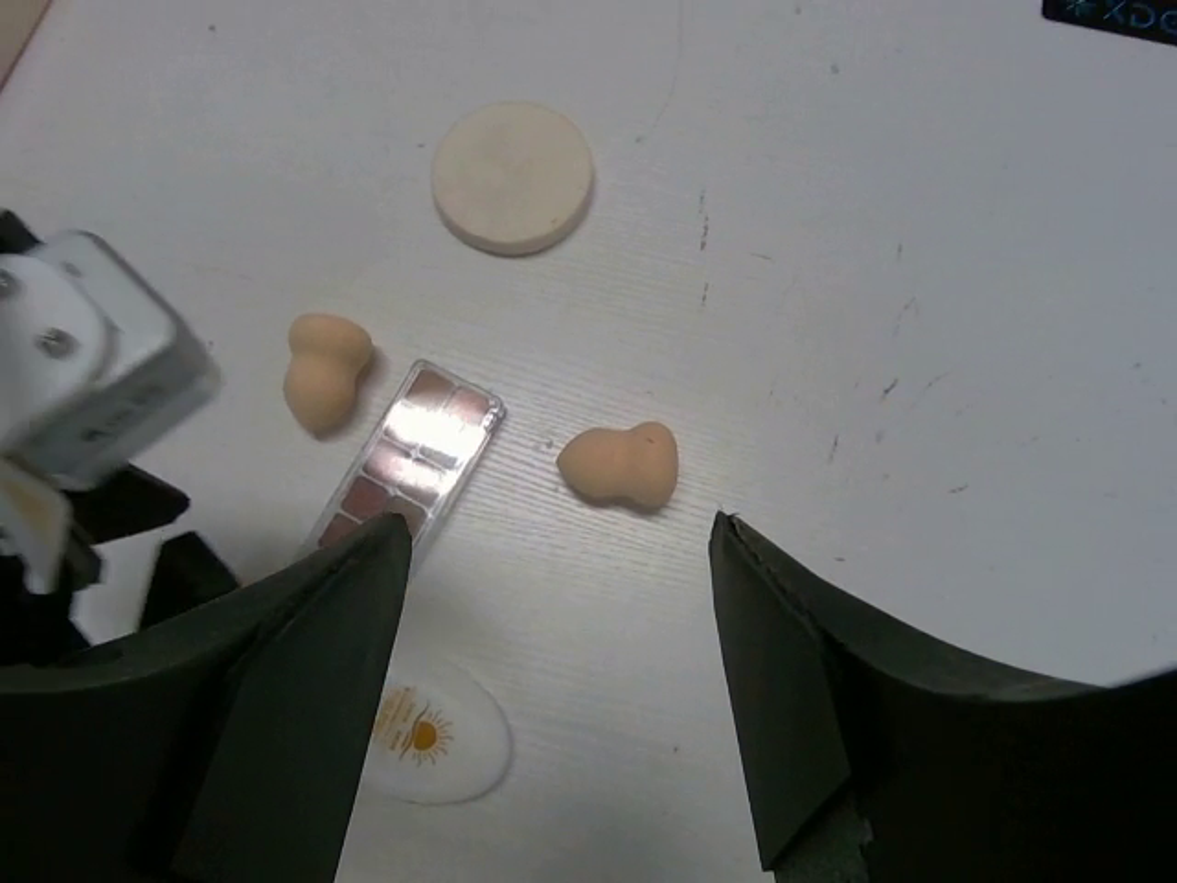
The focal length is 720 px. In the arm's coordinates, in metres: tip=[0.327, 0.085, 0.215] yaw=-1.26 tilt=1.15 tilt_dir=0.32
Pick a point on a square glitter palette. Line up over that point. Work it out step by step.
Square glitter palette: pixel (411, 470)
Spot straight below the gripper: (584, 598)
Error right in the picture ≈ -0.086 m
Error up in the picture ≈ 0.062 m
Picture right, in the arm's axes = (cos(yaw), sin(yaw)) = (cos(-1.26), sin(-1.26)) = (0.306, -0.952)
Picture up, in the arm's axes = (-sin(yaw), cos(yaw)) = (0.952, 0.306)
Move = error right × picture right + error up × picture up = -0.086 × (0.306, -0.952) + 0.062 × (0.952, 0.306) = (0.033, 0.101) m
Target = tip + move = (0.327, 0.085) + (0.033, 0.101) = (0.360, 0.186) m
Distance to move = √(0.033² + 0.101²) = 0.106 m
Lined up before moving (within 0.02 m)? 0.106 ≥ 0.02, so no
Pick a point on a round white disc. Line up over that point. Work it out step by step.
Round white disc: pixel (512, 166)
Spot straight below the gripper: (584, 598)
Error right in the picture ≈ -0.039 m
Error up in the picture ≈ 0.229 m
Picture right, in the arm's axes = (cos(yaw), sin(yaw)) = (cos(-1.26), sin(-1.26)) = (0.306, -0.952)
Picture up, in the arm's axes = (-sin(yaw), cos(yaw)) = (0.952, 0.306)
Move = error right × picture right + error up × picture up = -0.039 × (0.306, -0.952) + 0.229 × (0.952, 0.306) = (0.206, 0.107) m
Target = tip + move = (0.327, 0.085) + (0.206, 0.107) = (0.533, 0.192) m
Distance to move = √(0.206² + 0.107²) = 0.232 m
Lined up before moving (within 0.02 m)? 0.232 ≥ 0.02, so no
